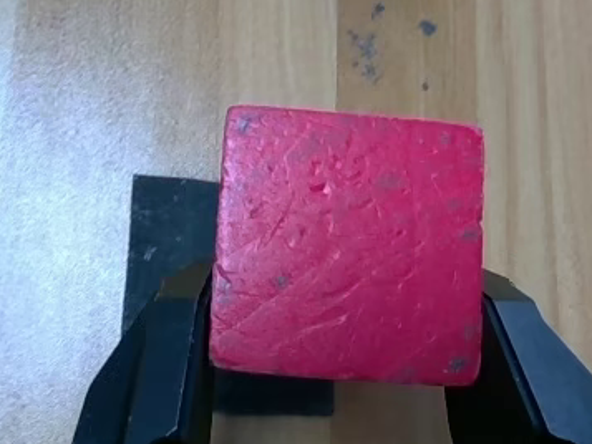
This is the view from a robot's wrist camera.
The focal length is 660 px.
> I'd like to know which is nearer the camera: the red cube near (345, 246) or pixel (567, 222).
the red cube near (345, 246)
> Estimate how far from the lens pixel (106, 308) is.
14.5 cm
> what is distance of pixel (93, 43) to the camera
16.1 cm
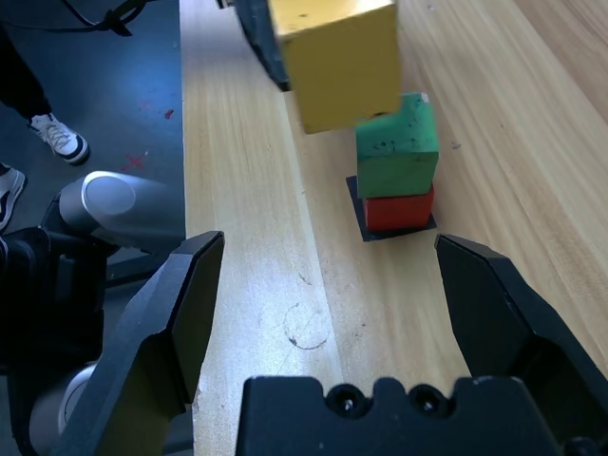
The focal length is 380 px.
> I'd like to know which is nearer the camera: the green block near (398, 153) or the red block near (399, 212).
the green block
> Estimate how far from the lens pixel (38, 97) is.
136.9 cm
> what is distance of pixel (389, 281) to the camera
22.7 cm
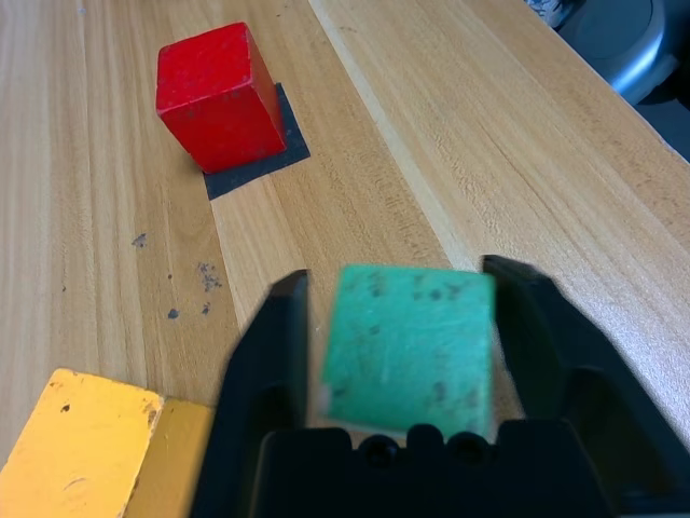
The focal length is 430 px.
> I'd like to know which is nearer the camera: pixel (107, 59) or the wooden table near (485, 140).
the wooden table near (485, 140)
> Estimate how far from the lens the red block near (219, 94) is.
15.7 cm
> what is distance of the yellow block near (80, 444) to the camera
10.7 cm
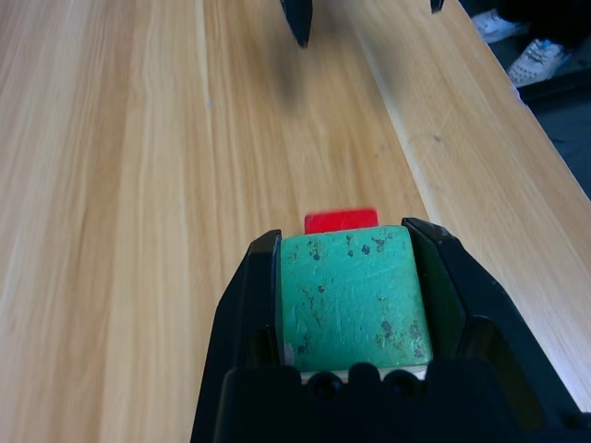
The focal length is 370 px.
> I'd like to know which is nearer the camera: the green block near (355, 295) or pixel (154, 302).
the green block near (355, 295)
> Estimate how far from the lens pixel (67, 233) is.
27.2 cm
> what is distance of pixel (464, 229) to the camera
21.9 cm
